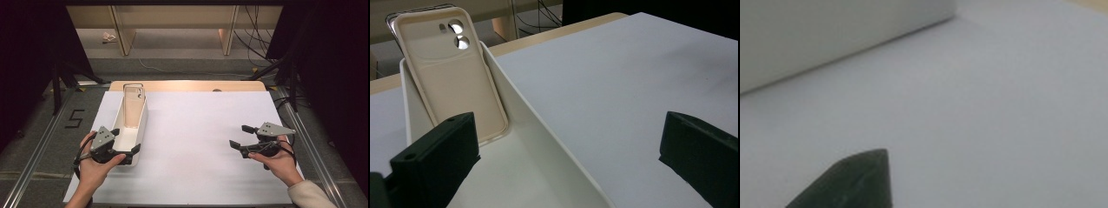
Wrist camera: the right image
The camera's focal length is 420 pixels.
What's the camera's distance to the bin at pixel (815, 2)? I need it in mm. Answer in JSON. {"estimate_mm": 392}
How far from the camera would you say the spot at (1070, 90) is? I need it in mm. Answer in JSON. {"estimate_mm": 331}
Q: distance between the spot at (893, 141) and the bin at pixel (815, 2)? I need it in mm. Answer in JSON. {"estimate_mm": 154}
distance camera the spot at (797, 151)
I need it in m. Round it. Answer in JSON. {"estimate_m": 0.32}
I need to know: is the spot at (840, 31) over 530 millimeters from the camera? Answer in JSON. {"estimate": false}
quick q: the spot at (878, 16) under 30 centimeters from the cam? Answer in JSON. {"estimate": false}
